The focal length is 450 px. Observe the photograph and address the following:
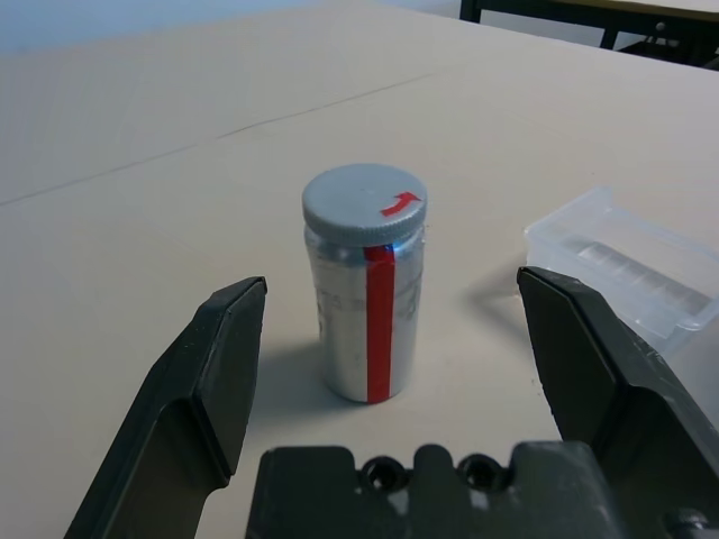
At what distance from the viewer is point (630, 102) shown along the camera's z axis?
527 millimetres

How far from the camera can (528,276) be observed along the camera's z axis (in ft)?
0.374

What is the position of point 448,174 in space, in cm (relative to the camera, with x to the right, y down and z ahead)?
(7.7, -8.6, 38.7)

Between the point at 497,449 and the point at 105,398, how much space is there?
0.186 meters

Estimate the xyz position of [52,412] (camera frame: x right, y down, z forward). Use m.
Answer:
(-0.145, 0.066, 0.205)

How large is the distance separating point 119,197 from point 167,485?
0.323m

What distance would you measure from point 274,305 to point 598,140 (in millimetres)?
381

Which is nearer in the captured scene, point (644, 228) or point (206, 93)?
point (644, 228)

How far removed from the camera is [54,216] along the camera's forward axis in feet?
1.048

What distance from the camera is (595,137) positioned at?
0.453 metres

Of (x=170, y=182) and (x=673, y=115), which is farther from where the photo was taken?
(x=673, y=115)

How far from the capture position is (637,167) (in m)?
0.407

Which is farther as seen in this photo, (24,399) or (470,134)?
(470,134)

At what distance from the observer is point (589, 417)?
0.277 feet

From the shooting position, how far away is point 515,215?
1.117 feet

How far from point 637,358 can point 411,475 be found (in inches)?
1.91

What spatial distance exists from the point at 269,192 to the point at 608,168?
307mm

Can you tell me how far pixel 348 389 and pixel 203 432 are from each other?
133 millimetres

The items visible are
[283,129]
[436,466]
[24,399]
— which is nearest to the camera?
[436,466]

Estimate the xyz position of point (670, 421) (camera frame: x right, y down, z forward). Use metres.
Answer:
(0.049, 0.023, 0.069)

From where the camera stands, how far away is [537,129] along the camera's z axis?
46.3 centimetres

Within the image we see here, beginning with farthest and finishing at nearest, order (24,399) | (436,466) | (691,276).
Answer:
(691,276)
(24,399)
(436,466)

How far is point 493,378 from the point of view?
0.228 m
